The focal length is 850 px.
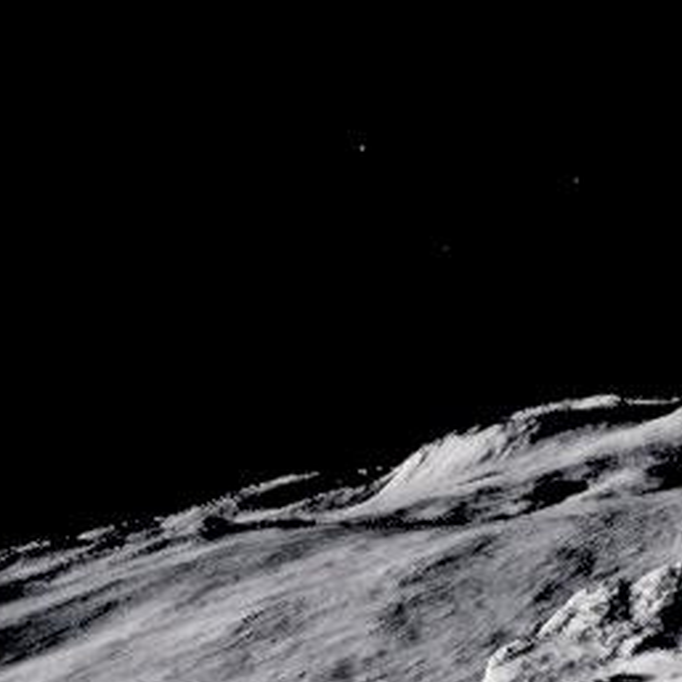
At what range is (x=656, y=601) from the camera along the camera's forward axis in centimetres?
4232

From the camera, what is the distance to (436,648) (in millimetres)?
59139

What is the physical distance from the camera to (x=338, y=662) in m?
62.1

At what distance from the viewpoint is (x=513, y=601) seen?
224 ft

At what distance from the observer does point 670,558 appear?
68732 mm

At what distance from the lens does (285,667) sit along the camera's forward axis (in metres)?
64.7
